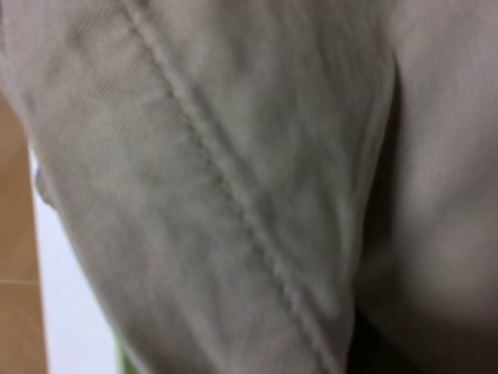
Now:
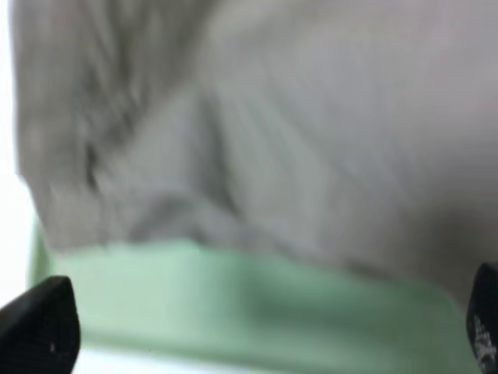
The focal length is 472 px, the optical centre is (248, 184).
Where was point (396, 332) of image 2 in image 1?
out of view
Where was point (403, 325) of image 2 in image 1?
out of view
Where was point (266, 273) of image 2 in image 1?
out of view
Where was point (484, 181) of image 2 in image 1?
out of view
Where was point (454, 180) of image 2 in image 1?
out of view
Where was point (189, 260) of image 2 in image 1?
out of view
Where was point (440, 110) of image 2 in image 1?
out of view
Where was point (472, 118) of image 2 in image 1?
out of view
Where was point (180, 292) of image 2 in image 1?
out of view
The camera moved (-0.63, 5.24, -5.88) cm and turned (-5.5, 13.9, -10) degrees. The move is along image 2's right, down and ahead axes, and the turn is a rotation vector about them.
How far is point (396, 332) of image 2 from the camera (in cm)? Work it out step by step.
In image 1: out of view, so can't triangulate
Depth ~ 25.1 cm
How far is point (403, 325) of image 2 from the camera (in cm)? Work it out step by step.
In image 1: out of view, so can't triangulate
Depth ~ 25.0 cm
